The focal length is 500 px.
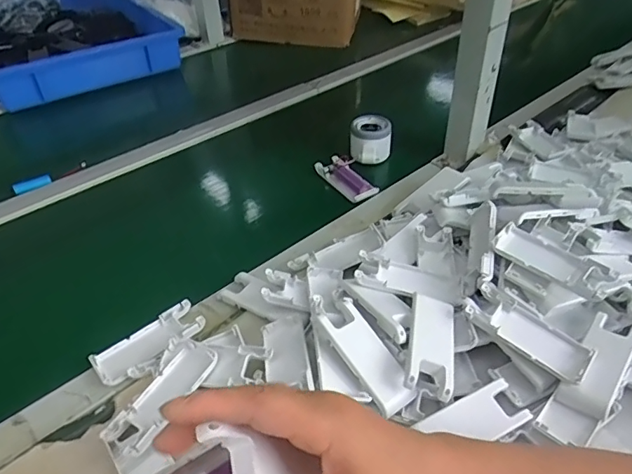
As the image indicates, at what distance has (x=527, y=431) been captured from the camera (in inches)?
15.57

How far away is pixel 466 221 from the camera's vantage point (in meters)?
0.546

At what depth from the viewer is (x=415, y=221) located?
548 millimetres

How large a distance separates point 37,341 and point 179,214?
0.396 m

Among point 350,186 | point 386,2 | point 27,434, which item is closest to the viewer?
point 27,434

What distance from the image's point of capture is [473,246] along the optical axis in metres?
0.522

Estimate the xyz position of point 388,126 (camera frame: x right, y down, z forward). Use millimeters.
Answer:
(103, -158, 712)

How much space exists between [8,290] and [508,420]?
1000 mm

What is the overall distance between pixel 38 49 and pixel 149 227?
0.418m

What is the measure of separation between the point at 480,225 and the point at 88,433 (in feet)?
1.373

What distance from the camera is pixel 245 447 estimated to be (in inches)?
9.56

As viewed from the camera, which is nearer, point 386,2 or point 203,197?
point 203,197

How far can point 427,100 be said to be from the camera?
1.158 metres

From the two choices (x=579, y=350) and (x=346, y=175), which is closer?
(x=579, y=350)

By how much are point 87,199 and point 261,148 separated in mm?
394

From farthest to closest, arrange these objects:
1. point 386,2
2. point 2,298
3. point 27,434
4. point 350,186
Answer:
point 386,2, point 2,298, point 350,186, point 27,434

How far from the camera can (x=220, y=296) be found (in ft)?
1.722

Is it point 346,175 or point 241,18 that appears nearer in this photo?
point 346,175

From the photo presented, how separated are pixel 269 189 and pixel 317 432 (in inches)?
39.75

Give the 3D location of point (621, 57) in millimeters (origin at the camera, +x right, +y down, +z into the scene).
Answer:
(592, -347, 965)

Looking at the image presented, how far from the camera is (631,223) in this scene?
20.70 inches

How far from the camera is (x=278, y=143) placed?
1.116 m

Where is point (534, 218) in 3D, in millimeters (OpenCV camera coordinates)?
(220, -19, 501)
